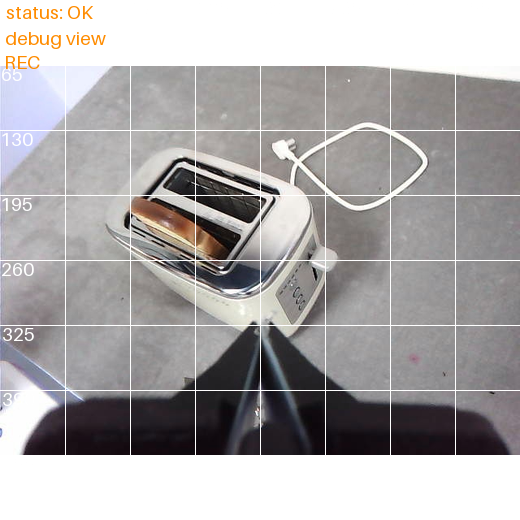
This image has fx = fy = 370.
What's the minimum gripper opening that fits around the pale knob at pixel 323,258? 0.028 m.
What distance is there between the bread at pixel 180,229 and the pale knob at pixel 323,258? 0.158 m.
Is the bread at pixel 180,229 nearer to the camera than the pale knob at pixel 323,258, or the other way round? The bread.
